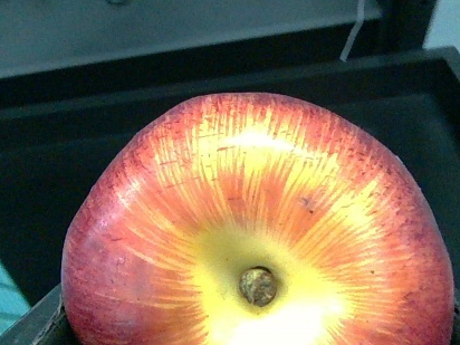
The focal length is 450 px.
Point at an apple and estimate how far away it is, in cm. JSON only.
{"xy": [258, 279], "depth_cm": 7.3}
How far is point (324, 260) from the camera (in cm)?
7.1
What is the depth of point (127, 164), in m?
0.079
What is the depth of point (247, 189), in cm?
7.1
